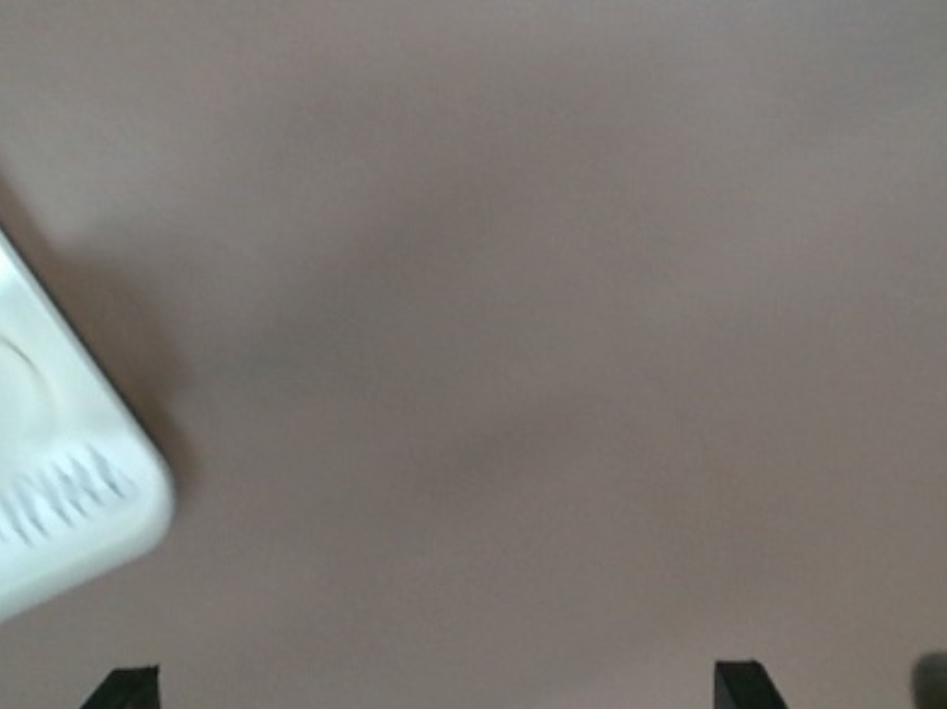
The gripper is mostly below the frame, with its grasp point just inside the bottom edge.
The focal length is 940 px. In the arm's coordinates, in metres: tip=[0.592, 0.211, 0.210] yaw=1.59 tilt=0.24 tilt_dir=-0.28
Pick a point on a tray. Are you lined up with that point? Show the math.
Tray: pixel (83, 509)
Spot straight below the gripper: (506, 305)
Offset right in the picture ≈ -0.180 m
Offset up in the picture ≈ -0.091 m
Picture right, in the arm's axes = (cos(yaw), sin(yaw)) = (cos(1.59), sin(1.59)) = (-0.019, 1.000)
Picture up, in the arm's axes = (-sin(yaw), cos(yaw)) = (-1.000, -0.019)
Move = offset right × picture right + offset up × picture up = -0.180 × (-0.019, 1.000) + (-0.091) × (-1.000, -0.019) = (0.094, -0.178) m
Target = tip + move = (0.592, 0.211) + (0.094, -0.178) = (0.686, 0.033) m
Length of the move = √(0.094² + (-0.178)²) = 0.201 m
Lined up (within 0.02 m)? 0.201 ≥ 0.02, so no
